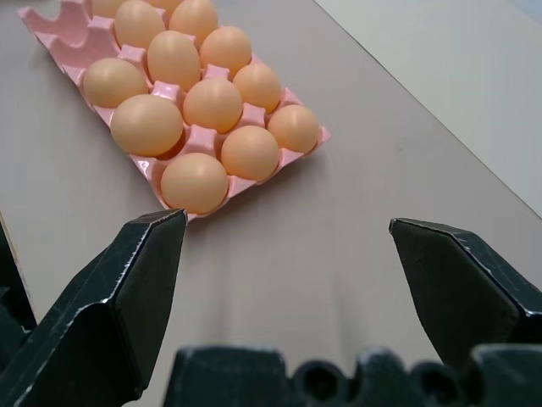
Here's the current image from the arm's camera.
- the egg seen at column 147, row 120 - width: 1.7 inches
